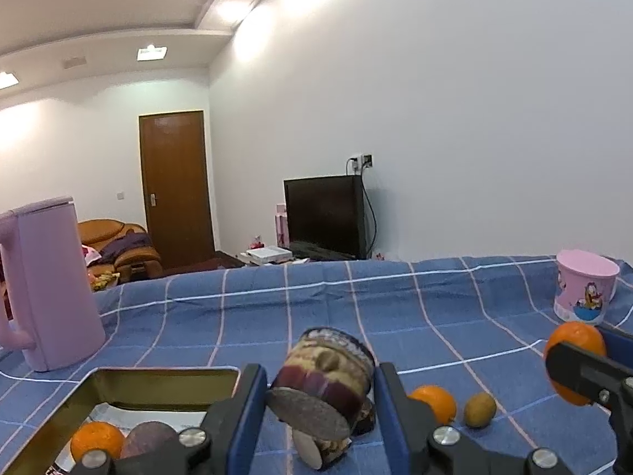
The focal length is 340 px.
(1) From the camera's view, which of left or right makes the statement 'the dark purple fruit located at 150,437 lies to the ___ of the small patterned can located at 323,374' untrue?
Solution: Right.
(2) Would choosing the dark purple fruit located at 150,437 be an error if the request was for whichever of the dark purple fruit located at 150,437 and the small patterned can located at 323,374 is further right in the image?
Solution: Yes.
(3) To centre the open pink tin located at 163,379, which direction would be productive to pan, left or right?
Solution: Left.
